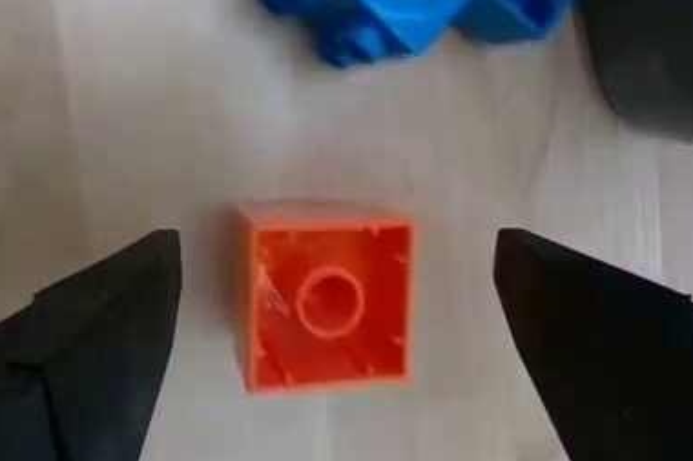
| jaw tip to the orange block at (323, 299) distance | 0.5 inches |
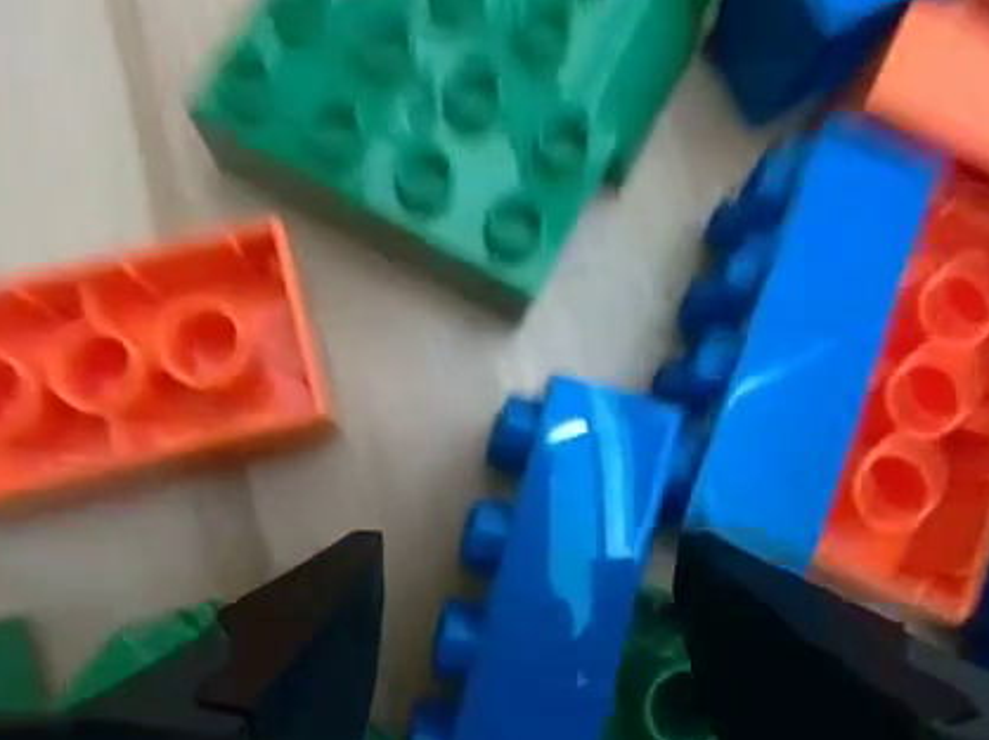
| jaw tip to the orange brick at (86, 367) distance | 2.9 inches |
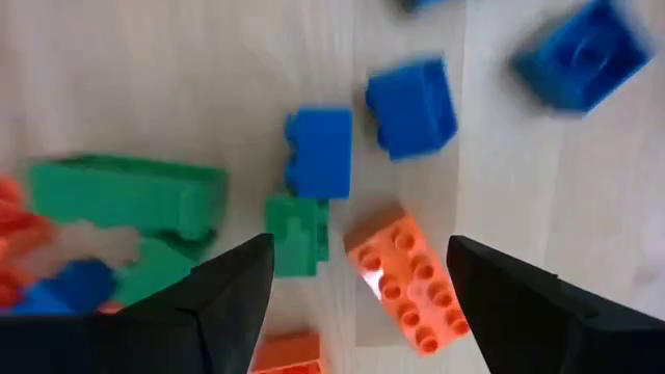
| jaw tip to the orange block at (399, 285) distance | 1.9 inches |
